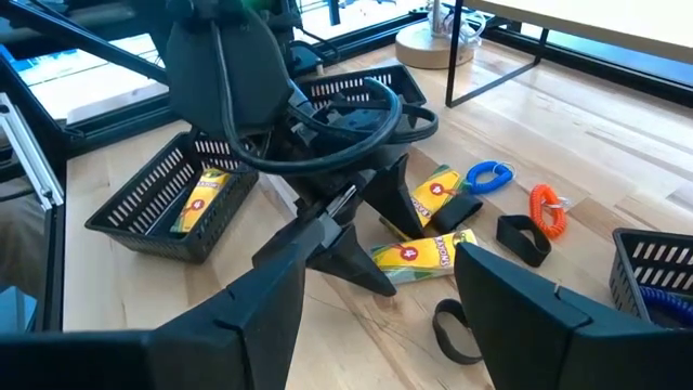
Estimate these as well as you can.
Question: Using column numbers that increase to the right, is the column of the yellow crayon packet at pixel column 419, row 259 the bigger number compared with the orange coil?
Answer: No

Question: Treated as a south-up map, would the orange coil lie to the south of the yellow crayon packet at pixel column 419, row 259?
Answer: Yes

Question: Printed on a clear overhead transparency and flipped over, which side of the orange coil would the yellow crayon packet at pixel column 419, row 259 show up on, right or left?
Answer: Right

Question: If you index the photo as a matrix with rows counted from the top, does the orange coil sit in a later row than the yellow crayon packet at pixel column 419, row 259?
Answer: No

